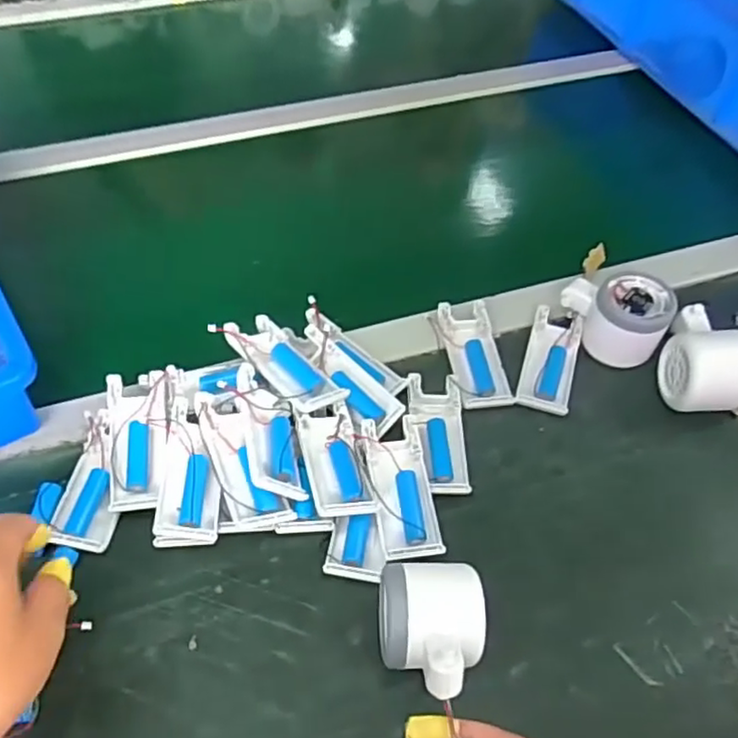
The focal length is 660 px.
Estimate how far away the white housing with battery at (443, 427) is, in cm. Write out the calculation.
Edge pixels: (420, 374), (433, 493)
Real size ≈ 8.7 cm
Size in pixels = √((433 − 420)² + (493 − 374)²) = 120 px
Distance from the camera = focal length × real size ÷ size in pixels = 660 × 8.7 ÷ 120 = 47.8 cm
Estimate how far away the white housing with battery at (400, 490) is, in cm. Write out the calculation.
Edge pixels: (368, 421), (400, 560)
Real size ≈ 9.7 cm
Size in pixels = √((400 − 368)² + (560 − 421)²) = 143 px
Distance from the camera = focal length × real size ÷ size in pixels = 660 × 9.7 ÷ 143 = 44.8 cm
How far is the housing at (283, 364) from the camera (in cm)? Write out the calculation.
Edge pixels: (230, 322), (315, 411)
Real size ≈ 9.1 cm
Size in pixels = √((315 − 230)² + (411 − 322)²) = 123 px
Distance from the camera = focal length × real size ÷ size in pixels = 660 × 9.1 ÷ 123 = 48.8 cm
